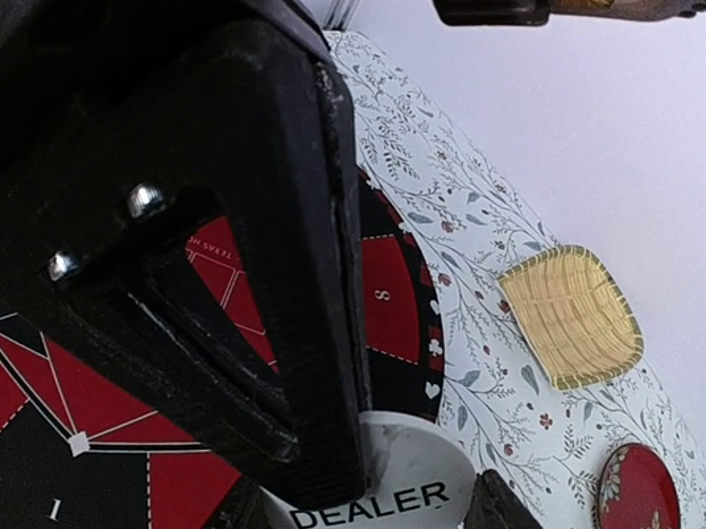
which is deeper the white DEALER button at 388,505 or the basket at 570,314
The basket
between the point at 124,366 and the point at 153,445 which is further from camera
The point at 153,445
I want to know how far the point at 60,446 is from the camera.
About 8.7 in
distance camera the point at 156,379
About 2.7 in
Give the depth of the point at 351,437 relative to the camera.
About 2.8 in
